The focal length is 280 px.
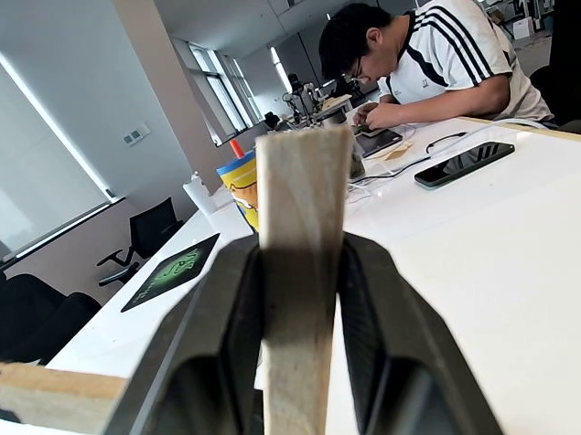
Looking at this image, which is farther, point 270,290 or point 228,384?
point 270,290

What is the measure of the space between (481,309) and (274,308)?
10.39 inches

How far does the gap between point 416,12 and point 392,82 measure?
0.754 feet

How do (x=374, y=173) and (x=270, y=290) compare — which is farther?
(x=374, y=173)

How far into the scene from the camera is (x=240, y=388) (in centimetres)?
6.4

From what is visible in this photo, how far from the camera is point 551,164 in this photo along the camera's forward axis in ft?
1.331

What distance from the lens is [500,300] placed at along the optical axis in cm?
25.9

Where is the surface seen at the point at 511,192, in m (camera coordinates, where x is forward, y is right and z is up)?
(0.398, 0.317, 0.036)

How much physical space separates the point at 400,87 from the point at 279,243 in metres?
1.176

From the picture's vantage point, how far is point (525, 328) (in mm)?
225

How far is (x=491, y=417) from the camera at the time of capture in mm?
42

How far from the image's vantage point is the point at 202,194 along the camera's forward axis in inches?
51.45

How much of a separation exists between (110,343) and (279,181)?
0.708 m

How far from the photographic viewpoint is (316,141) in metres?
0.074

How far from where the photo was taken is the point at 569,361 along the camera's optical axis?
18.9cm

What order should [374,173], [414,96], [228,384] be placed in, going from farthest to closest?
[414,96] → [374,173] → [228,384]

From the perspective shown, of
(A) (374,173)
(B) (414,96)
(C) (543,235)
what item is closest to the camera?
(C) (543,235)

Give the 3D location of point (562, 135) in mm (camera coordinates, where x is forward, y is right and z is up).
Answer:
(459, 455, 137)

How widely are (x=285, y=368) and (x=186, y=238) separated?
1.118 metres

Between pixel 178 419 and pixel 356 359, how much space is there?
1.61 inches

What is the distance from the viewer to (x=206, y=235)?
1024 mm

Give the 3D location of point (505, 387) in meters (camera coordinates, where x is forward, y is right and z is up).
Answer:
(0.196, 0.159, -0.126)

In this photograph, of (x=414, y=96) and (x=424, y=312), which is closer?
(x=424, y=312)
